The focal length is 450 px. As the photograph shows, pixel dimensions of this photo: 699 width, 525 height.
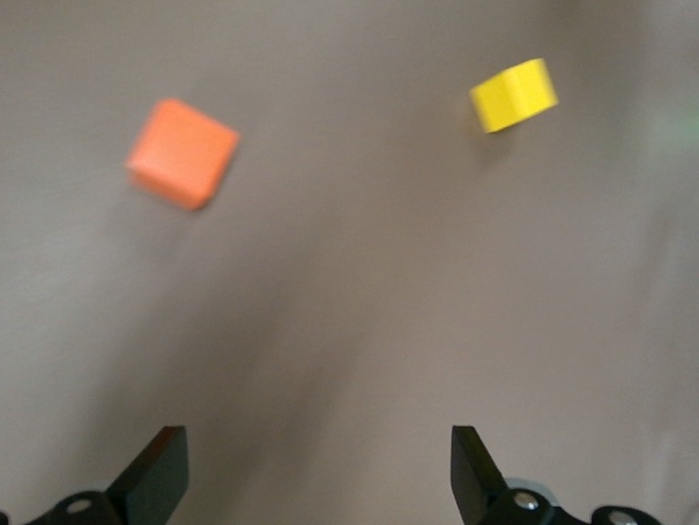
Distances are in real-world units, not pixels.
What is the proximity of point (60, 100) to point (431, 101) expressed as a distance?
311 millimetres

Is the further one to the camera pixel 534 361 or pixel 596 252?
pixel 596 252

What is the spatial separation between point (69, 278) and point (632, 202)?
62.7cm

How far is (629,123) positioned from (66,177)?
0.64m

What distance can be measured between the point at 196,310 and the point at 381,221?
175mm

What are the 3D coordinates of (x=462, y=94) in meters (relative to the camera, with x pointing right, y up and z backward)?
(0.115, 0.171, -0.455)

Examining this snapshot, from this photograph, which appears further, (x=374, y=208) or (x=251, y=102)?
(x=374, y=208)

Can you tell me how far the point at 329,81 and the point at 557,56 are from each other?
31.2cm

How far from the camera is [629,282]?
56.3 centimetres

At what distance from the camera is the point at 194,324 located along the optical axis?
32.3 cm

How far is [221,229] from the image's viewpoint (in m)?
0.34

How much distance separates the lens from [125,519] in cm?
10.7

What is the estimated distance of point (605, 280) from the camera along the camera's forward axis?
54.2 cm

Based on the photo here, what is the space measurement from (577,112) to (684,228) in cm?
25.9

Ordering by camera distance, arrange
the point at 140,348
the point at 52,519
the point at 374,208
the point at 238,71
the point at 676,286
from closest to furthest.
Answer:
the point at 52,519 < the point at 140,348 < the point at 238,71 < the point at 374,208 < the point at 676,286

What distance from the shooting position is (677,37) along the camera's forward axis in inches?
25.93

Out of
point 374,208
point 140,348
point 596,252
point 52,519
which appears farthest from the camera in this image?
point 596,252

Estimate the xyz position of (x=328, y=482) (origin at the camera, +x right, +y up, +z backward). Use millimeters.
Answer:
(-17, -179, -360)

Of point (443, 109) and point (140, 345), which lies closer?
point (140, 345)

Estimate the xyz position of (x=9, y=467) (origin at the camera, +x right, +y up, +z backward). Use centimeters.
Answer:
(-20.6, -12.4, -26.8)

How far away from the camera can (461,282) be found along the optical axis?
1.437ft

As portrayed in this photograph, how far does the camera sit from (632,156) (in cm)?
58.4

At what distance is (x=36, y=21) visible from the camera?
0.956 feet
